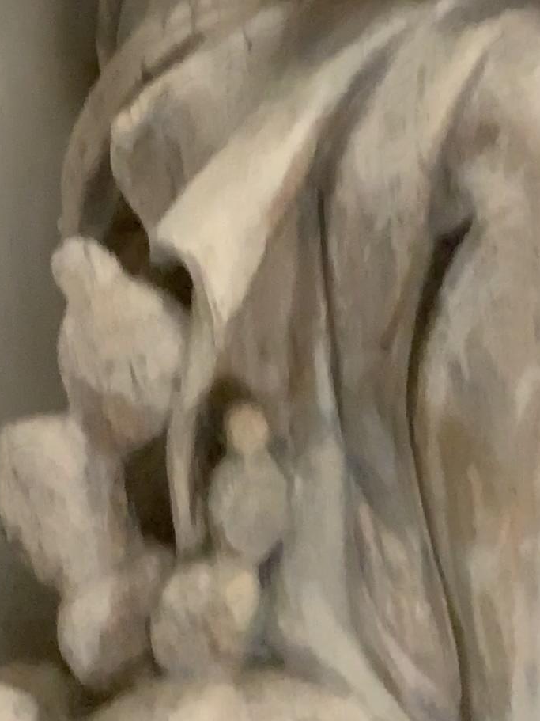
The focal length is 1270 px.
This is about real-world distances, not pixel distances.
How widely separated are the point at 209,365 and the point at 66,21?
1451mm

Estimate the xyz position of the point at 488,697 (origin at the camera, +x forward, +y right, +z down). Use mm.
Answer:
(1589, 262, 404)

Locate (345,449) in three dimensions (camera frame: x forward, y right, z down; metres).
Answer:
(1.57, 0.09, 0.11)

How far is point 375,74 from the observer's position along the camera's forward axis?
1.49 meters

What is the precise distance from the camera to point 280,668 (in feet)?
4.90

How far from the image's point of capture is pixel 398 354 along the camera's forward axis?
4.97 ft

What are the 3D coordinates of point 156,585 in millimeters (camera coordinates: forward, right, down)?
(1508, -134, 260)

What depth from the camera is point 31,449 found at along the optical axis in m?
1.56

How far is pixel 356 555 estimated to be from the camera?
1618 mm

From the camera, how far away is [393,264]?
1447mm

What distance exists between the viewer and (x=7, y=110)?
2.43 meters

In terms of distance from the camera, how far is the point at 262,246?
4.69 ft

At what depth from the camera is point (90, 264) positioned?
4.98 ft
